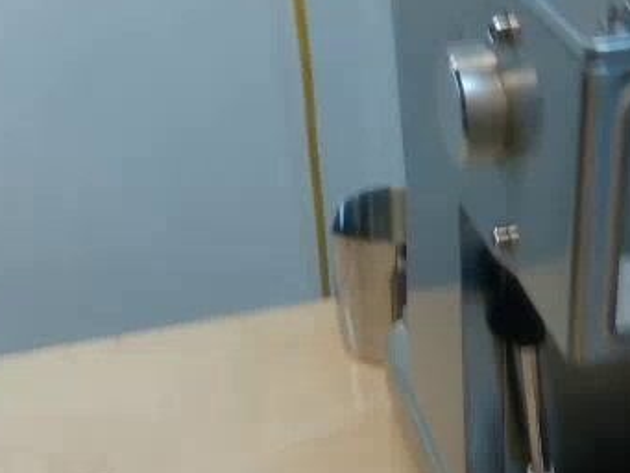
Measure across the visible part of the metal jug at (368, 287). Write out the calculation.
Physical span: about 10.7 cm
Endpoints: (368, 189), (368, 361)
Span in the image = 361 - 189 = 172 px
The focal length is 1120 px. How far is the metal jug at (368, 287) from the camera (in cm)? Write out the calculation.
Depth = focal length * physical span / span in the image = 1120 * 10.7 / 172 = 69.7 cm
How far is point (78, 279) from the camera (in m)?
0.82
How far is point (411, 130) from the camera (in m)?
0.49
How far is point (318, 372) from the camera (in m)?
0.70
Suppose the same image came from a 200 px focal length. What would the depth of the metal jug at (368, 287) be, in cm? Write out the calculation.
Depth = focal length * physical span / span in the image = 200 * 10.7 / 172 = 12.4 cm
